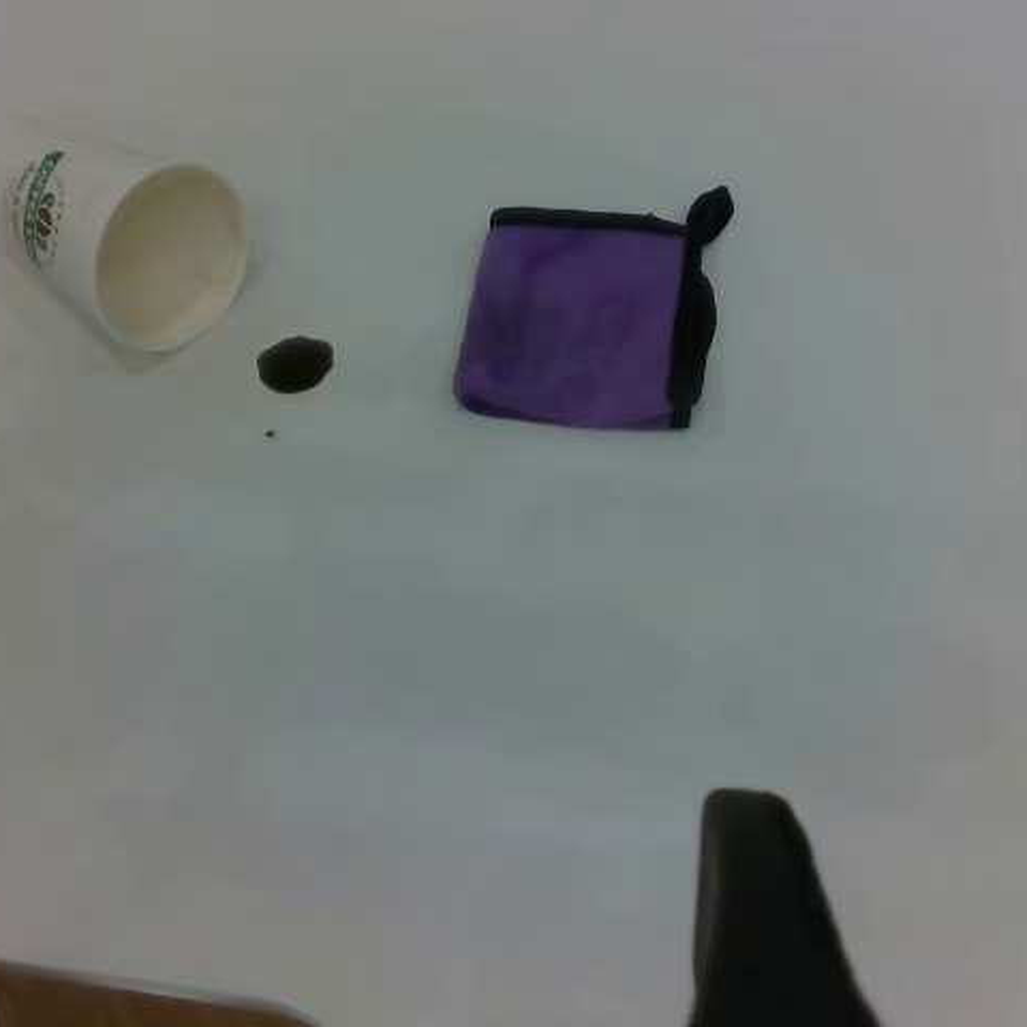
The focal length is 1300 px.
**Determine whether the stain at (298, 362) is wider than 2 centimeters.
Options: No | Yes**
Yes

